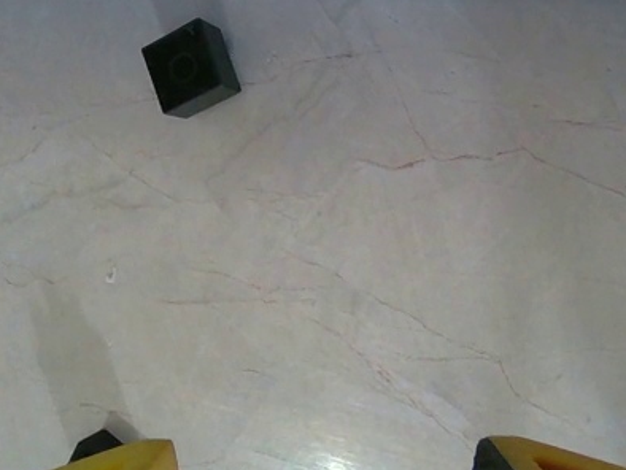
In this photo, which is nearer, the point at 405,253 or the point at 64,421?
the point at 405,253

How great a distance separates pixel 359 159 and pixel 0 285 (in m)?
0.212

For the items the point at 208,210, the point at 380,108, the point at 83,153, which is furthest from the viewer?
the point at 83,153

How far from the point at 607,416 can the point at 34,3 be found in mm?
333

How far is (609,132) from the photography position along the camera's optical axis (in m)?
0.237

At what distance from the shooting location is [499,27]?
9.76 inches

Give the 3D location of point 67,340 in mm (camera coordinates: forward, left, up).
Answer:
(328, 129, -56)

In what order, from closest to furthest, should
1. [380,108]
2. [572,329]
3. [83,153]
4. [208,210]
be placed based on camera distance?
1. [572,329]
2. [380,108]
3. [208,210]
4. [83,153]

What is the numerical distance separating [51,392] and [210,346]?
0.334ft

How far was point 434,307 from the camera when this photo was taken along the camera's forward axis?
26.3 cm

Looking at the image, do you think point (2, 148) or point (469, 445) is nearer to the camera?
point (469, 445)

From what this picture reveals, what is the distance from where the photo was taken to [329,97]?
0.273 metres

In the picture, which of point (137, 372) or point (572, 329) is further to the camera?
point (137, 372)

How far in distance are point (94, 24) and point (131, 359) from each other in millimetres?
169

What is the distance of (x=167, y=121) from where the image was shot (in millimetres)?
300

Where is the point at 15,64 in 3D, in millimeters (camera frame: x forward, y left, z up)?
(329, 157, 90)

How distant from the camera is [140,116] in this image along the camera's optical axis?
1.001 feet

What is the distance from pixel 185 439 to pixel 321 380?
80 mm

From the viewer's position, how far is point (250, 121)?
0.938 ft

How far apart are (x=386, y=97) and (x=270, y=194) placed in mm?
67

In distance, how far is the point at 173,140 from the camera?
0.983 feet

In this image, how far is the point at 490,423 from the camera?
0.258m

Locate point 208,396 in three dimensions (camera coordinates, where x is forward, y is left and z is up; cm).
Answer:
(30.2, 5.0, -7.8)
